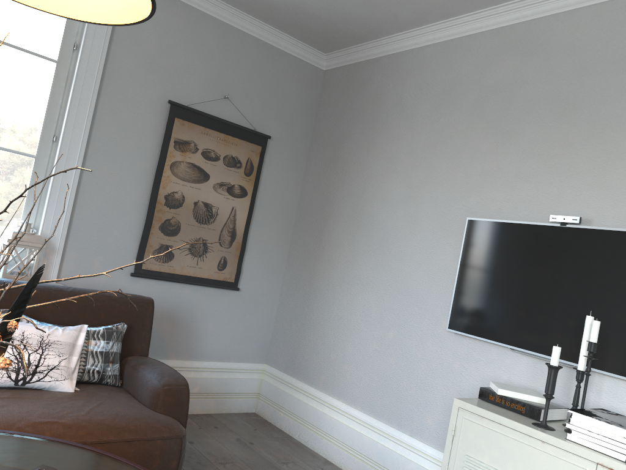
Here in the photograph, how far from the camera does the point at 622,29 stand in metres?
2.47

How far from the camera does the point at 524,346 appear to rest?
2512 mm

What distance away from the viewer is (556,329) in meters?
2.41

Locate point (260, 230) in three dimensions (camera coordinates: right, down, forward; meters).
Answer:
(-0.39, -0.01, 3.97)

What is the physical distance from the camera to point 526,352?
250 cm

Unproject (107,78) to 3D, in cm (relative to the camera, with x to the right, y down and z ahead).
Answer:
(-122, -91, 323)

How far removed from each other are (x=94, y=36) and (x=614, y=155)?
283cm

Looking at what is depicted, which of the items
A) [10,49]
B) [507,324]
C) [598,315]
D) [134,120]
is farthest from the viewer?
[134,120]

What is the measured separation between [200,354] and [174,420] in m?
1.41

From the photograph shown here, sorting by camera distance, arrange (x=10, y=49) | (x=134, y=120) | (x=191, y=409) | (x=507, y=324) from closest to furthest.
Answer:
(x=507, y=324), (x=10, y=49), (x=134, y=120), (x=191, y=409)

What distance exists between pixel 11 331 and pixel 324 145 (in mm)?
3112

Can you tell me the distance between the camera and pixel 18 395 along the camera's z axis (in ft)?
7.02

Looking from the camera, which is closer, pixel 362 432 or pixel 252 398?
pixel 362 432

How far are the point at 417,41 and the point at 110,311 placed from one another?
7.99 ft

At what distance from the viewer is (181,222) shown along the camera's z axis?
355 centimetres

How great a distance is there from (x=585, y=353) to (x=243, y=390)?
2516 millimetres

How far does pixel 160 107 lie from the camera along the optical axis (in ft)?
11.3

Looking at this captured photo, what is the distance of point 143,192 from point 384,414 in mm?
1993

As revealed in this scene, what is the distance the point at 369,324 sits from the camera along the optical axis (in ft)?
11.0

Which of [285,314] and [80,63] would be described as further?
[285,314]

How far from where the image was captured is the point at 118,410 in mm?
2216

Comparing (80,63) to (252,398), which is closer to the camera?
(80,63)

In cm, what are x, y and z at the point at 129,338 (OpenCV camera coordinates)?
(-94, 55, 279)
